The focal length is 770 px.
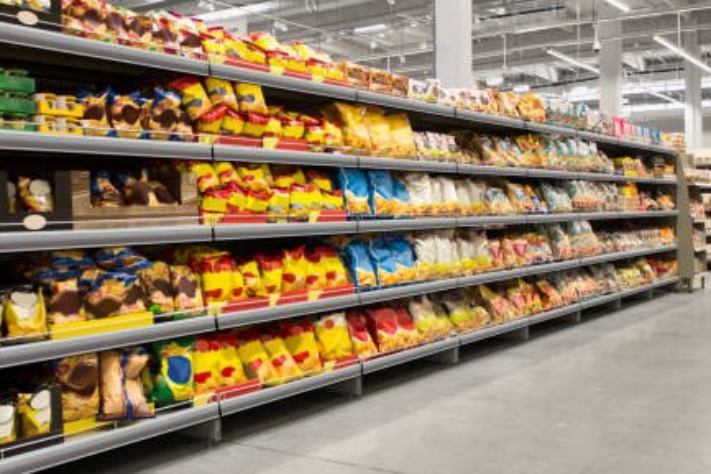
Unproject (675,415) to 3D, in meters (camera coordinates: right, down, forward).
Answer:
(1.63, 0.91, 4.00)

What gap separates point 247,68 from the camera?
3.65 metres

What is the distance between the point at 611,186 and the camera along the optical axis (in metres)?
8.18

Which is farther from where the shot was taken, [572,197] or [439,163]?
[572,197]

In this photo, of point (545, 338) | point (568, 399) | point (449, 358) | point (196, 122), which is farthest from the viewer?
point (545, 338)

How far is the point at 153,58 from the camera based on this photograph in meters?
3.19

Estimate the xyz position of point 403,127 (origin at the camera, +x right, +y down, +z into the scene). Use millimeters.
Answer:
(301, -700, 4868)

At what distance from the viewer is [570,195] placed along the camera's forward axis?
717 centimetres

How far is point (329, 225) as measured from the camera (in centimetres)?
410

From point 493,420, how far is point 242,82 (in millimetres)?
2090

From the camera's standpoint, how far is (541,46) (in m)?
17.8

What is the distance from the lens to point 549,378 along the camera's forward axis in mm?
4857

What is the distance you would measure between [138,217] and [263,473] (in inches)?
45.9

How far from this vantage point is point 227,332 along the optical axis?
3.69m

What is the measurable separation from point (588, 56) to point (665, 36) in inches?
110

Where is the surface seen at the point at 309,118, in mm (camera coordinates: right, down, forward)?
(-251, -642, 4137)

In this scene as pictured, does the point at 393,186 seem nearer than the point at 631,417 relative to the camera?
No

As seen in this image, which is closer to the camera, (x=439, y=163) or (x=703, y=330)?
(x=439, y=163)

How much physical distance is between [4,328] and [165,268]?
77 cm

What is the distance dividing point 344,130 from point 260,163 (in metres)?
0.71

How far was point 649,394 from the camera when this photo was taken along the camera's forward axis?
14.6 feet

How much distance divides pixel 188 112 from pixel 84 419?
1409mm

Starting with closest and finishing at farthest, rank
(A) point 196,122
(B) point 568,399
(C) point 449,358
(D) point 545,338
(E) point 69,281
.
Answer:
(E) point 69,281
(A) point 196,122
(B) point 568,399
(C) point 449,358
(D) point 545,338
